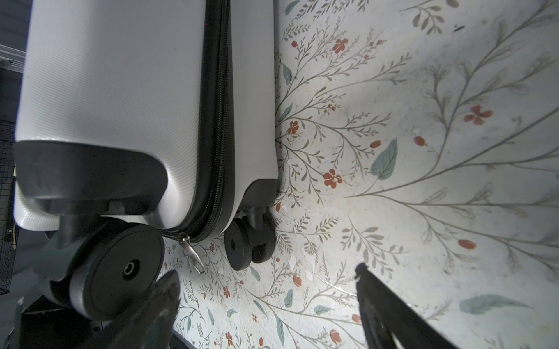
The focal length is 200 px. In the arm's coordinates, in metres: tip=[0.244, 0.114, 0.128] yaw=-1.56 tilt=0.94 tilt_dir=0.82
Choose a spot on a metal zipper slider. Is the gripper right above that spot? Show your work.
Metal zipper slider: pixel (185, 241)
Where the gripper would land: (358, 240)
Gap right in the image ≈ -0.111 m
Gap up in the image ≈ 0.000 m
Image right, in the arm's axes = (cos(yaw), sin(yaw)) = (cos(-1.56), sin(-1.56)) = (0.011, -1.000)
Image up, in the arm's axes = (-sin(yaw), cos(yaw)) = (1.000, 0.011)
Move = gap right × image right + gap up × image up = -0.111 × (0.011, -1.000) + 0.000 × (1.000, 0.011) = (-0.001, 0.111) m
Target = tip + move = (0.244, 0.114) + (-0.001, 0.111) = (0.243, 0.225) m
Distance to move = √((-0.001)² + 0.111²) = 0.111 m
Lined up (within 0.02 m)? 0.111 ≥ 0.02, so no
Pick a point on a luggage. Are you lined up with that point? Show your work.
Luggage: pixel (146, 150)
Where the gripper would land: (358, 240)
Gap right in the image ≈ -0.076 m
Gap up in the image ≈ 0.067 m
Image right, in the arm's axes = (cos(yaw), sin(yaw)) = (cos(-1.56), sin(-1.56)) = (0.011, -1.000)
Image up, in the arm's axes = (-sin(yaw), cos(yaw)) = (1.000, 0.011)
Move = gap right × image right + gap up × image up = -0.076 × (0.011, -1.000) + 0.067 × (1.000, 0.011) = (0.066, 0.077) m
Target = tip + move = (0.244, 0.114) + (0.066, 0.077) = (0.310, 0.191) m
Distance to move = √(0.066² + 0.077²) = 0.101 m
Lined up (within 0.02 m)? 0.101 ≥ 0.02, so no
